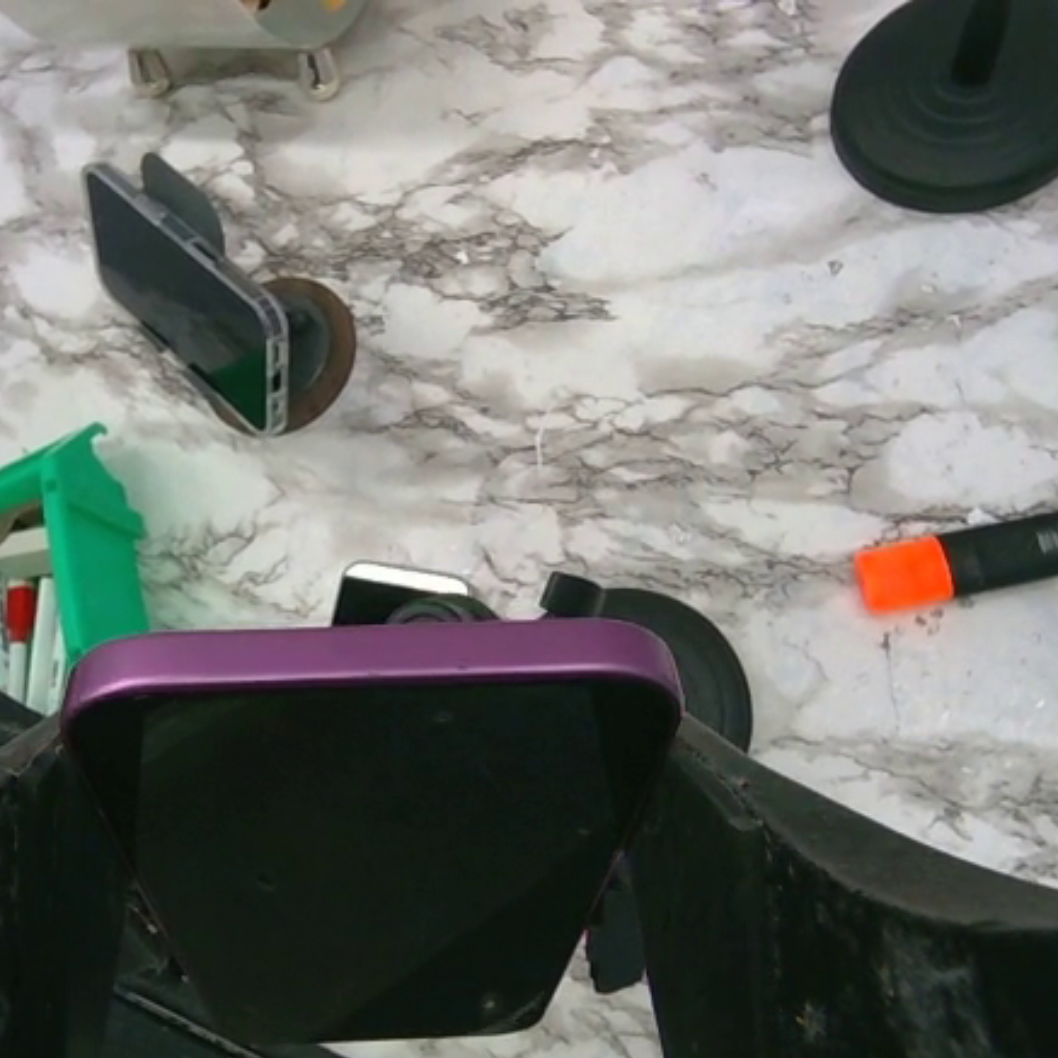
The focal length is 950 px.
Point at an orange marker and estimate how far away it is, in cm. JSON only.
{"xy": [1042, 545], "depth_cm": 37.5}
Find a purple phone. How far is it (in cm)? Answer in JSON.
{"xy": [374, 821], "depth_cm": 12.3}
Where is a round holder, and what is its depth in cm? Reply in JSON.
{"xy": [967, 98], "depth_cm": 41.8}
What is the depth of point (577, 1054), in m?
0.40
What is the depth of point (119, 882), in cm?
12.9
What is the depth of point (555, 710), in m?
0.11
